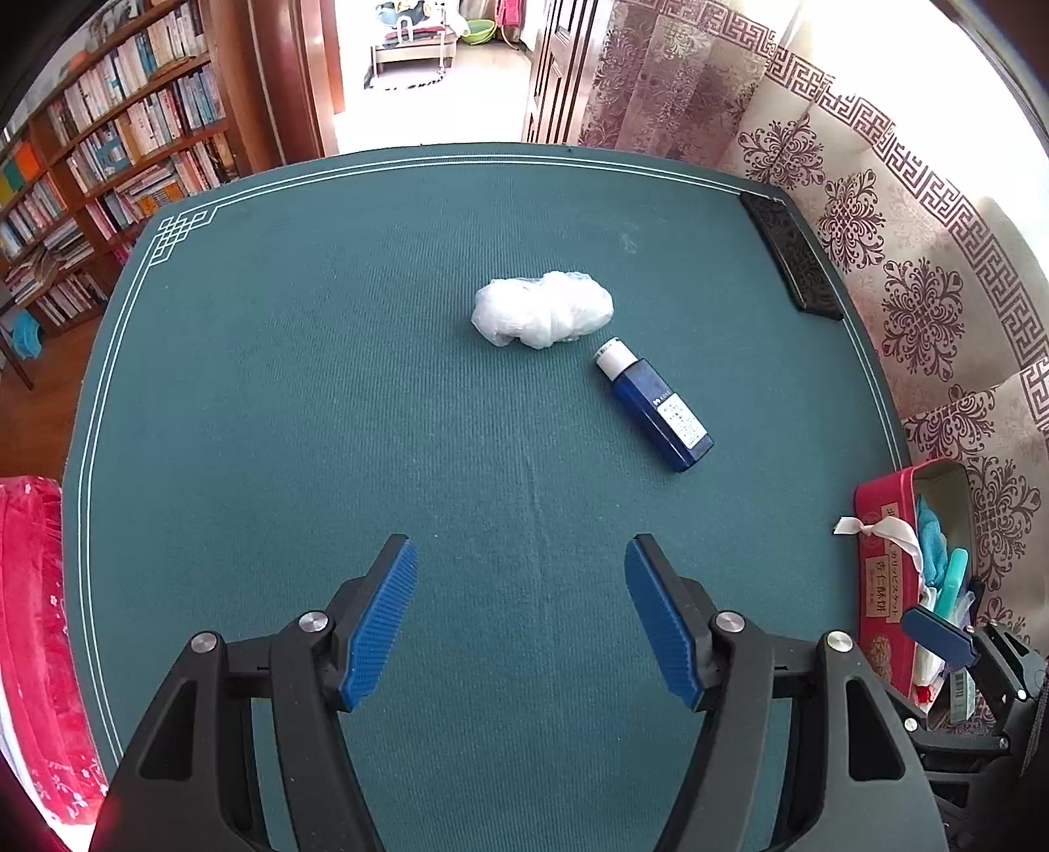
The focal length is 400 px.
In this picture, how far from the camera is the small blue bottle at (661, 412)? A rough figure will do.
about 9 inches
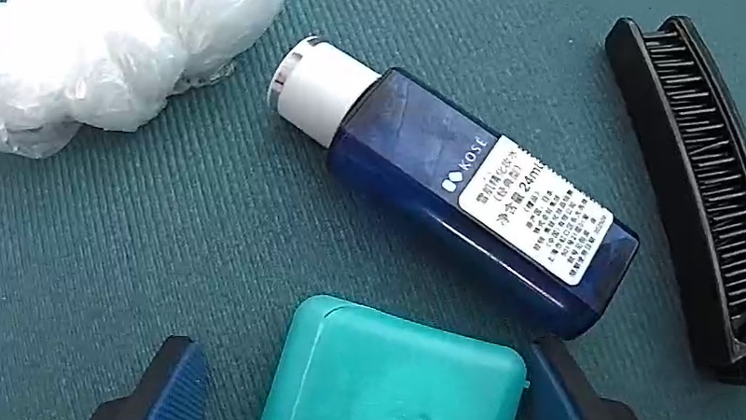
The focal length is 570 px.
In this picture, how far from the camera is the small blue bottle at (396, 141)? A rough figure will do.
about 5 inches
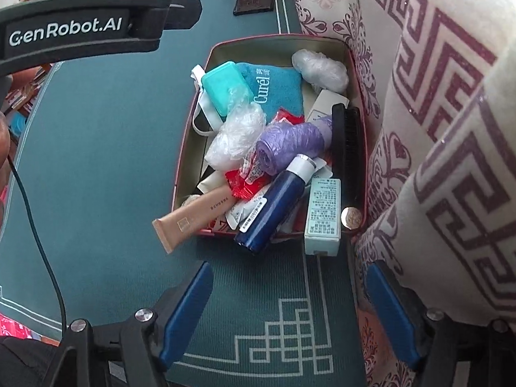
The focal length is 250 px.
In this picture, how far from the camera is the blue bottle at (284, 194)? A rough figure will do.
about 8 inches
